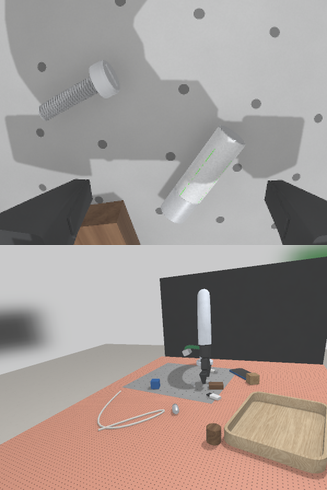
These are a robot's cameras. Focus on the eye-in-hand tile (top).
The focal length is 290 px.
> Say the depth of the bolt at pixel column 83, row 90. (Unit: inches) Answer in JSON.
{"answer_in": 4.5}
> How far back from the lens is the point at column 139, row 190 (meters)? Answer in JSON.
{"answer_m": 0.143}
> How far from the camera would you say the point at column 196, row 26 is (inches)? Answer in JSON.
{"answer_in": 4.5}
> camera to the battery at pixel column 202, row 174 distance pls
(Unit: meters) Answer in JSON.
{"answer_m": 0.122}
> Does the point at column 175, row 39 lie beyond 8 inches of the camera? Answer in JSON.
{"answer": false}
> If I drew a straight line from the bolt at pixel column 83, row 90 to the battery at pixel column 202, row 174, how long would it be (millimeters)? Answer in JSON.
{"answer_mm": 62}
